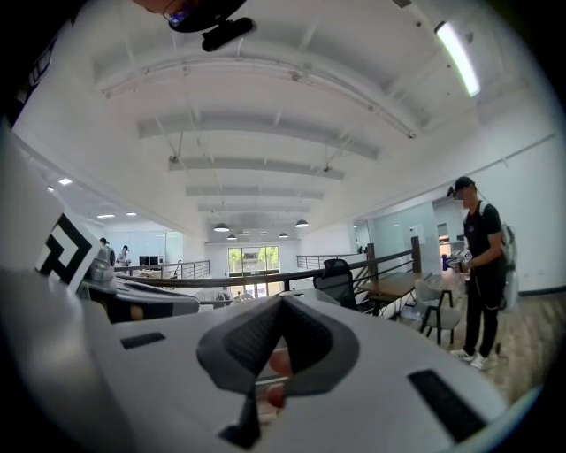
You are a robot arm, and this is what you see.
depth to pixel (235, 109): 1.8 meters
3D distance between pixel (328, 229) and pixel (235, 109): 5.2 meters
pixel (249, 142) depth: 2.7 meters
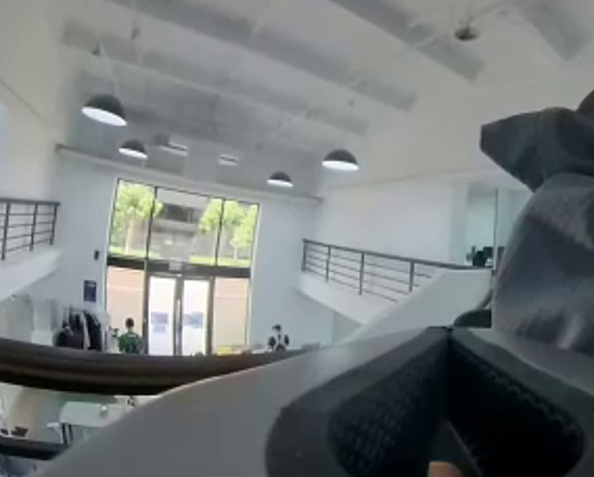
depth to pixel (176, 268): 7.4 meters
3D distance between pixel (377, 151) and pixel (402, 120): 0.8 meters
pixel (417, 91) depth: 4.4 meters
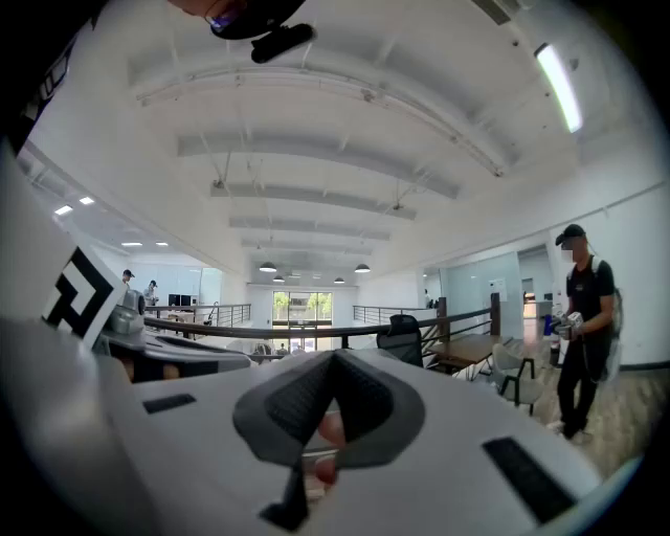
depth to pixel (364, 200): 3.8 meters
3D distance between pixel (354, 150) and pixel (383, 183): 1.1 meters
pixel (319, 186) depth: 3.3 meters
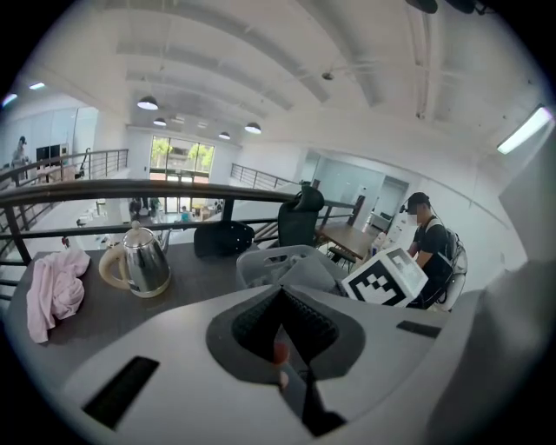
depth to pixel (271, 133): 4.5 meters
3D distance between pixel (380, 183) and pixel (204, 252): 5.0 meters
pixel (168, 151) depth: 4.6 meters
